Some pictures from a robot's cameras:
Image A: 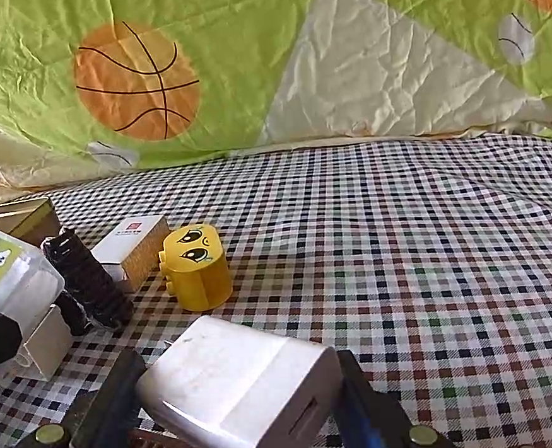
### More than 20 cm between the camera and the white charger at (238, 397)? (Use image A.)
No.

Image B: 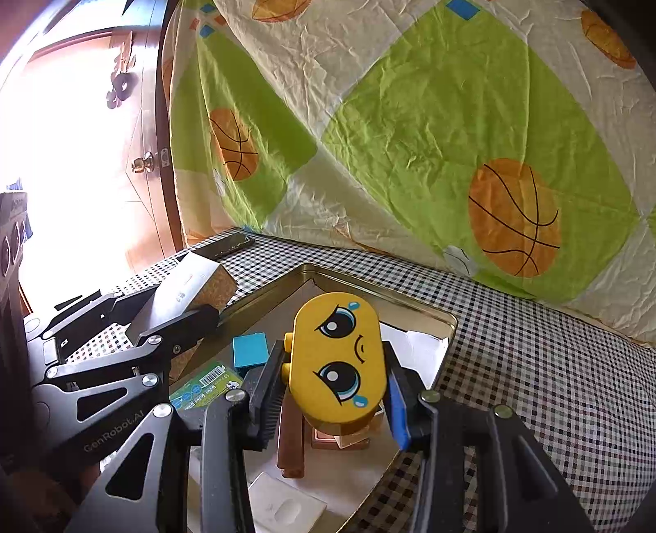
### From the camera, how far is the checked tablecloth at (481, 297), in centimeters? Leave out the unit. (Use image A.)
20.8

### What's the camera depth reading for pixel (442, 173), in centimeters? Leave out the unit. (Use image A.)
36.0

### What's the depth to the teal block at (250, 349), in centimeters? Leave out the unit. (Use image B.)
20.8

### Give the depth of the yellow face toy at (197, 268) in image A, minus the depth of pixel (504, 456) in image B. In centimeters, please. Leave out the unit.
17.8

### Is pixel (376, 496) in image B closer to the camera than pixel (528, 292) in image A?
Yes.

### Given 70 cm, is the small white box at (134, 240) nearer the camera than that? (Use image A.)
Yes.

